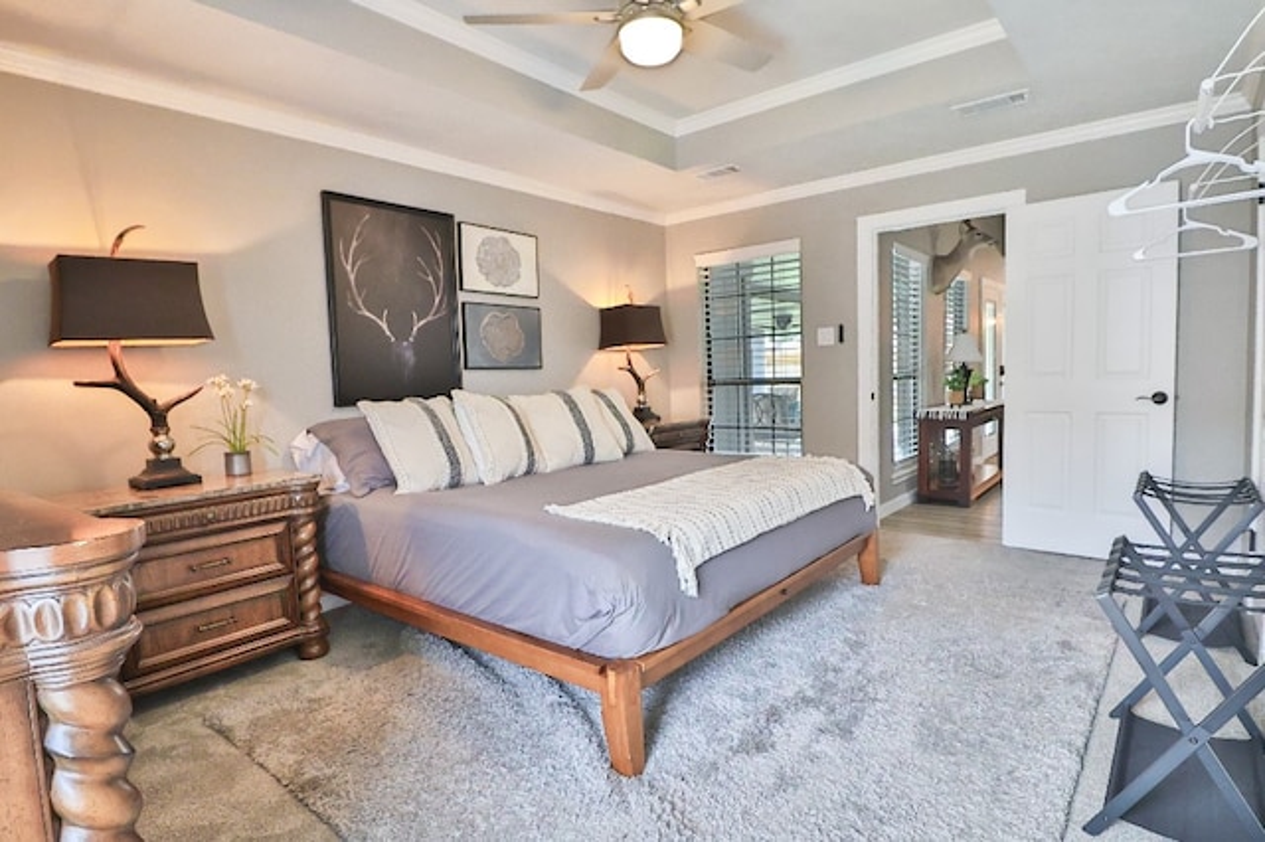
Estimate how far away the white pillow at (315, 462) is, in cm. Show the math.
Endpoints: (292, 440), (348, 491)
Physical size ≈ 34.6 cm
Size in the image = √((348 - 292)² + (491 - 440)²) = 76 px
Focal length ≈ 670 px
Distance = focal length · physical size / size in the image = 670 · 34.6 / 76 = 305.0 cm
